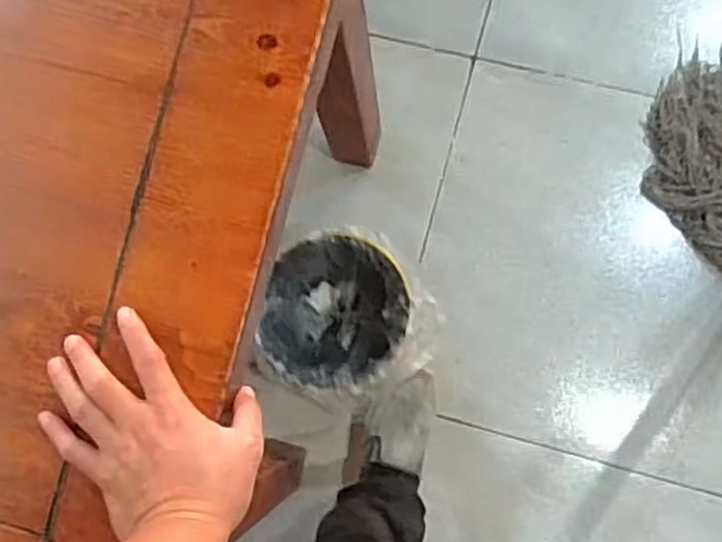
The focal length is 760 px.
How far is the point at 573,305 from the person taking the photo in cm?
124.7

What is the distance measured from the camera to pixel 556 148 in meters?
1.29

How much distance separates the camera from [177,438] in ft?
1.63

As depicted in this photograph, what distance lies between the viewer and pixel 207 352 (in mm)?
528

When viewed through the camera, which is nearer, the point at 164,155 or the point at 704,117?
the point at 164,155

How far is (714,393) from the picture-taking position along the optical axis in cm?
122.6

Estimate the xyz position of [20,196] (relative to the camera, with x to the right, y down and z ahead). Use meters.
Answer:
(-0.252, -0.055, 0.559)

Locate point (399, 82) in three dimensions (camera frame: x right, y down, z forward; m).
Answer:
(0.064, -0.318, 1.300)

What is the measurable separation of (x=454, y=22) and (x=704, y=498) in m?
0.89

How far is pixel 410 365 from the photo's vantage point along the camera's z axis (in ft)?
3.65

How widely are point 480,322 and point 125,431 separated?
839mm

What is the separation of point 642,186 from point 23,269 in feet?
3.31

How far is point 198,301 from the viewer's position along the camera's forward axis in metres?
0.53

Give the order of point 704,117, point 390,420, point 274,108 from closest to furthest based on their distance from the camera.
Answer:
point 274,108
point 390,420
point 704,117

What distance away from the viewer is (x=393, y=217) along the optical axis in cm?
129.4

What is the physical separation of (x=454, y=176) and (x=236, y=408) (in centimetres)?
84.4

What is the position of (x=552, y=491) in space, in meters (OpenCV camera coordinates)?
(0.314, 0.363, 1.235)

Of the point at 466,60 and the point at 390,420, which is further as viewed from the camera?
the point at 466,60

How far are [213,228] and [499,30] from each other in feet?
3.11

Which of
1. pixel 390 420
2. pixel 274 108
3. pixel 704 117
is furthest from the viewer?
pixel 704 117

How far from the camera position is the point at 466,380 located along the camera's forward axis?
1248 millimetres

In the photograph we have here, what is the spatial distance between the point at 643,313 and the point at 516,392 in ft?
0.80

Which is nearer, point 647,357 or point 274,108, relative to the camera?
point 274,108
